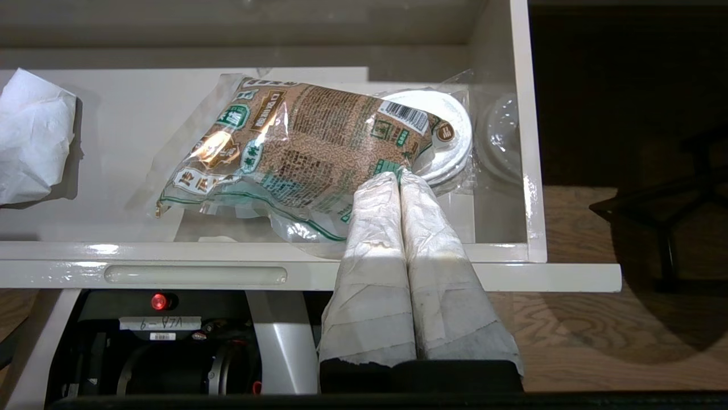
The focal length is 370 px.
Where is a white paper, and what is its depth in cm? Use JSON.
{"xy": [36, 103], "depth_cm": 29.8}
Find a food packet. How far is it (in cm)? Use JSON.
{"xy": [302, 138], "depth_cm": 26.8}
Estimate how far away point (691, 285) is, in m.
0.749
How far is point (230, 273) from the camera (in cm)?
19.2
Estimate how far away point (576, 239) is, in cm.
79.7
